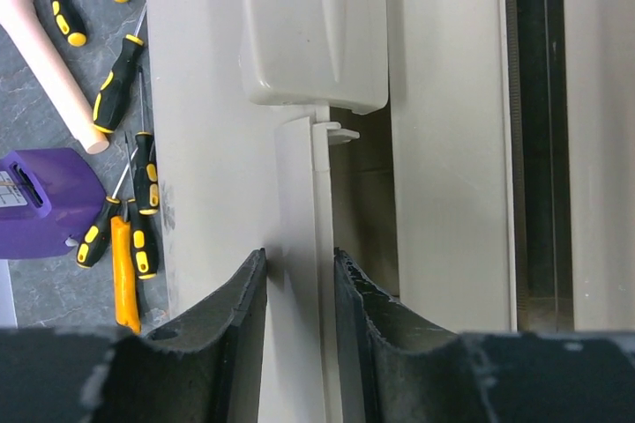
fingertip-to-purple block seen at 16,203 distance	34.8 centimetres
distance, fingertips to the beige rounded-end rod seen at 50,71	41.0 centimetres
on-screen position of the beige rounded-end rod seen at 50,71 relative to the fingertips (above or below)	above
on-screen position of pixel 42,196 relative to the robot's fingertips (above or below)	above
